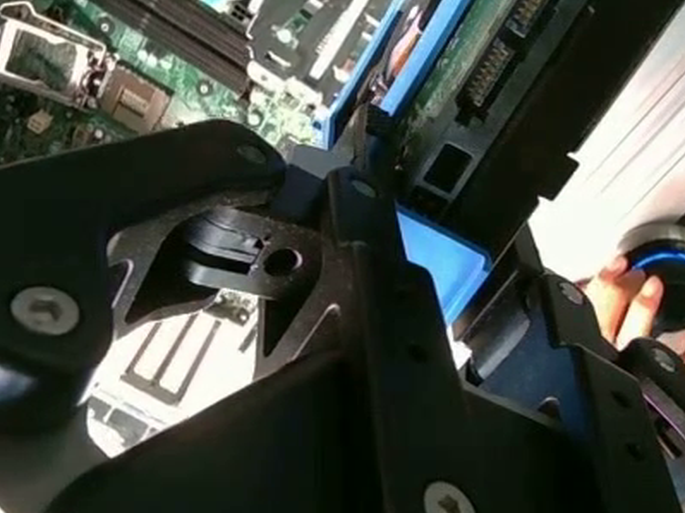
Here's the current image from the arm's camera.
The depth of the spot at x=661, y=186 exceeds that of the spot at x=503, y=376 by 0.339 m.
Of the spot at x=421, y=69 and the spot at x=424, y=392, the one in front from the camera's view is the spot at x=424, y=392.
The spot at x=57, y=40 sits 0.451 m from the camera.
